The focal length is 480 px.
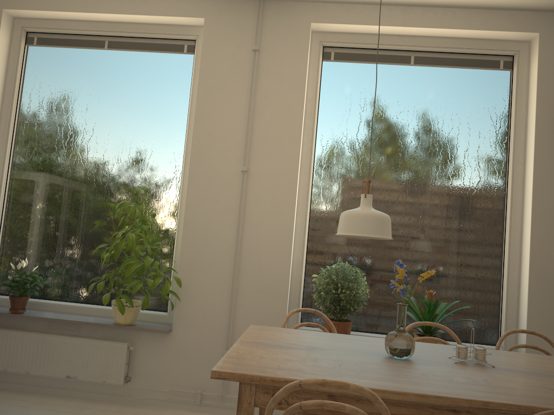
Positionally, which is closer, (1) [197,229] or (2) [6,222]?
(1) [197,229]

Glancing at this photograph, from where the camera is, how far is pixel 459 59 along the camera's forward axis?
3468 millimetres

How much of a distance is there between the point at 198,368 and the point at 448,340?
1.72 meters

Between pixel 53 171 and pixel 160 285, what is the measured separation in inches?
47.6

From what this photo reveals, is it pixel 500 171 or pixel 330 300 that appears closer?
pixel 330 300

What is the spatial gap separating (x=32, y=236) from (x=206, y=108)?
64.5 inches

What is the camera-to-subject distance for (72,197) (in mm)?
3619

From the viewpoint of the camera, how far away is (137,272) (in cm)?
353

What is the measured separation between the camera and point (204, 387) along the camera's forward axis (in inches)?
127

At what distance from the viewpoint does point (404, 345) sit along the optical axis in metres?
1.85

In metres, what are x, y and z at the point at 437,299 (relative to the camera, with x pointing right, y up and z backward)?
(1.01, -0.60, -3.01)

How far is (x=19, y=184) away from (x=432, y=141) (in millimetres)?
3096

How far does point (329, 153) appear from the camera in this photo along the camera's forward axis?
11.4 feet

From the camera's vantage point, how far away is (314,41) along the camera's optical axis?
139 inches

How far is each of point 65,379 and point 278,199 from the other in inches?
75.9

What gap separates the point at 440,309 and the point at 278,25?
7.46 ft

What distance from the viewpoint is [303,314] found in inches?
134

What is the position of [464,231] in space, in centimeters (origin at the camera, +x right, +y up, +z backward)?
(131, -19, -335)

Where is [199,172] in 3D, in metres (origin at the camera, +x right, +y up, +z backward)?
(-0.54, 0.22, -3.37)

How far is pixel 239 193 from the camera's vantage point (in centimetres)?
332

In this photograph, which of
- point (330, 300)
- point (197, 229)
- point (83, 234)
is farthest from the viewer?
point (83, 234)

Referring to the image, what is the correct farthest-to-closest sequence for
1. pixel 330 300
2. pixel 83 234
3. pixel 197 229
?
pixel 83 234
pixel 197 229
pixel 330 300

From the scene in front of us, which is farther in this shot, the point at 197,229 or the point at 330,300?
the point at 197,229
